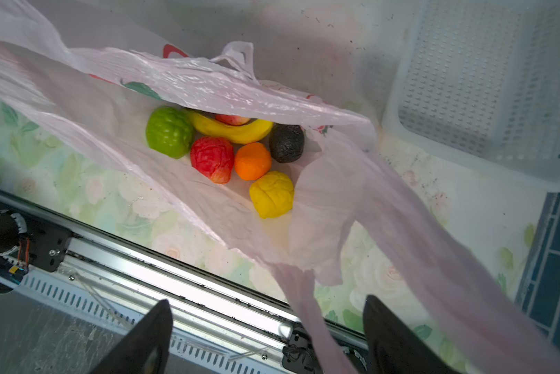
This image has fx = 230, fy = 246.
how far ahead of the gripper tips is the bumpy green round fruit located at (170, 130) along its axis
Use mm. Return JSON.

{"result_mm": 250}

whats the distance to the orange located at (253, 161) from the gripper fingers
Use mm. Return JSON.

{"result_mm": 251}

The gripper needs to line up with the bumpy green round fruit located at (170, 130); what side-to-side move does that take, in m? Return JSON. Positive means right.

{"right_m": -0.129}

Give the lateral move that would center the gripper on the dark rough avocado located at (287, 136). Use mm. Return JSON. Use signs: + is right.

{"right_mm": 36}

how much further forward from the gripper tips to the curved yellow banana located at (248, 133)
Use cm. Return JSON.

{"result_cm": 27.2}

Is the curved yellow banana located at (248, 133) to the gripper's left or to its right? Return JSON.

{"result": "left"}

